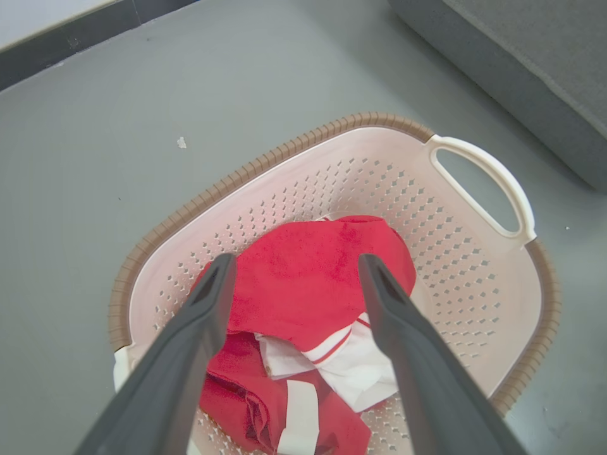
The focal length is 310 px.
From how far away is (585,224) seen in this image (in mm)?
434

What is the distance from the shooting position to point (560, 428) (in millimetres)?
330

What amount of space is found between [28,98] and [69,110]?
0.066 m

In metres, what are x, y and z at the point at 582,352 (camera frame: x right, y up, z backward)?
(0.334, -0.150, -0.365)

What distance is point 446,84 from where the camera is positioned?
50.2cm

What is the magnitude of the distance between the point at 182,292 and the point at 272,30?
17.83 inches

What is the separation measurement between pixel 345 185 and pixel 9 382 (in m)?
0.385

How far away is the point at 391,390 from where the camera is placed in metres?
0.265

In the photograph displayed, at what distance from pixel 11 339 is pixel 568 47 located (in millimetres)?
656

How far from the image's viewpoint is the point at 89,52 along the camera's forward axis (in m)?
0.447

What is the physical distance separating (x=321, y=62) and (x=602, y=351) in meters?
0.546

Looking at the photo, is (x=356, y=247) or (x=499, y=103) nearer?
(x=356, y=247)

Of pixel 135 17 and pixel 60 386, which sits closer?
pixel 60 386

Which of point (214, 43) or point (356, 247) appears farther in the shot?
point (214, 43)

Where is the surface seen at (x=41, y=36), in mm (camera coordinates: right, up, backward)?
(-354, 257, -396)

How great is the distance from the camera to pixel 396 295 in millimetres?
84

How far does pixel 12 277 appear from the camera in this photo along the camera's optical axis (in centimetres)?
32.5

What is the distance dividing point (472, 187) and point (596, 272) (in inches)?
7.81

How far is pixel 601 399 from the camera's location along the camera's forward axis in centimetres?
34.7

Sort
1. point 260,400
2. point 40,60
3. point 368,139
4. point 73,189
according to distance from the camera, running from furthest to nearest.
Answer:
point 40,60
point 73,189
point 368,139
point 260,400

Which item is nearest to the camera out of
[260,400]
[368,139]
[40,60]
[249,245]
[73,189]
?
[260,400]

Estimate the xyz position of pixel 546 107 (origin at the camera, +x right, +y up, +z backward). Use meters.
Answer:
(0.310, 0.153, -0.385)

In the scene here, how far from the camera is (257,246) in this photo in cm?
29.4
